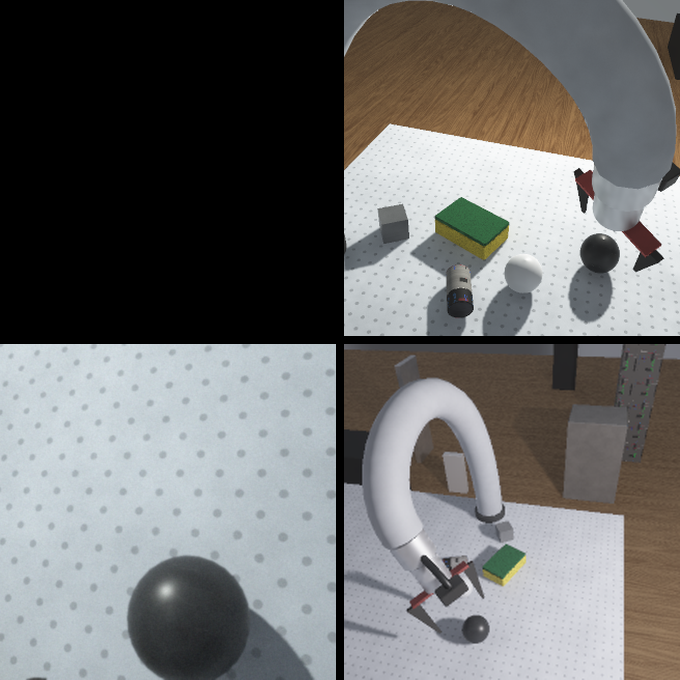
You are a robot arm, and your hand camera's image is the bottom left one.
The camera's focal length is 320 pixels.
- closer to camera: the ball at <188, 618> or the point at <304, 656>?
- Weighing the ball at <188, 618> against the point at <304, 656> for camera distance, the nearer is the ball at <188, 618>.
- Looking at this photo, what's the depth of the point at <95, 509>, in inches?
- Along the camera's viewing axis, the point at <95, 509> is 8.1 in out.
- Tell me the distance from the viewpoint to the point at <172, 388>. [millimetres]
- The point at <172, 388> appears at a camera distance of 209 mm.
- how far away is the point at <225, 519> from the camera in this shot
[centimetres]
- The estimated depth of the point at <225, 519> from the camera is 18.2 cm.
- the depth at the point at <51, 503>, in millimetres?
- The estimated depth of the point at <51, 503> from the camera is 216 mm.
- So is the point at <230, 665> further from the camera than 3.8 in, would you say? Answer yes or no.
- yes
